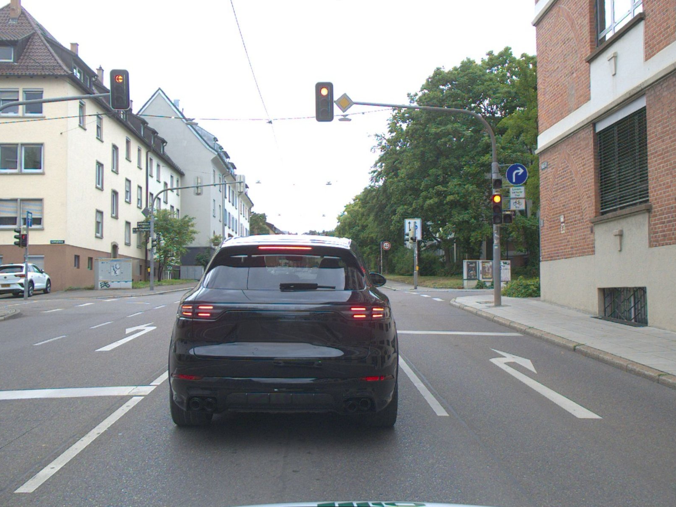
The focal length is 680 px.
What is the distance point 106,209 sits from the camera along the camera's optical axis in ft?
143

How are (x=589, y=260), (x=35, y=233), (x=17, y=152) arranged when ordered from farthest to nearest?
(x=17, y=152) > (x=35, y=233) > (x=589, y=260)

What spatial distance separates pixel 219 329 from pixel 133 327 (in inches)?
402

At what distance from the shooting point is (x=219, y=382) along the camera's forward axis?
535 centimetres

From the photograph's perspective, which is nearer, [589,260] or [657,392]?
[657,392]

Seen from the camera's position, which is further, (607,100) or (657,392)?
(607,100)

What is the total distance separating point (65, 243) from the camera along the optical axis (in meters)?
36.7

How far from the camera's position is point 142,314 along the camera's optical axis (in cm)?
1902

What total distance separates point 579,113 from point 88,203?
3107cm

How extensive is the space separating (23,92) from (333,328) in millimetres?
37082

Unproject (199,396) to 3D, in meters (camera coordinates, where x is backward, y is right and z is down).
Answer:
(-5.33, -1.08, 1.06)

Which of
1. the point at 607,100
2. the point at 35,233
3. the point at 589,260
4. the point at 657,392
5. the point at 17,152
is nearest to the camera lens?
the point at 657,392

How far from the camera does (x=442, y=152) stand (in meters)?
46.1

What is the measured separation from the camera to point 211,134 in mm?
70112

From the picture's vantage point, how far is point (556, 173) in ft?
61.8

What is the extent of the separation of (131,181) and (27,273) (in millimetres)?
20232

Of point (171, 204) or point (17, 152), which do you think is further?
point (171, 204)

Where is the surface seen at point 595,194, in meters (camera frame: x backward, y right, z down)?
(-16.21, 6.11, -1.33)

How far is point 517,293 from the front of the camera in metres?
22.7

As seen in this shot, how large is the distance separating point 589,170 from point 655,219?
3407 millimetres

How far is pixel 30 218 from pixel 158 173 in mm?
22530

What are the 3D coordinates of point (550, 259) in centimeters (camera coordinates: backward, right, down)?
(-1939, 603, 17)

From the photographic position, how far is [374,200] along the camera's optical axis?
61152mm
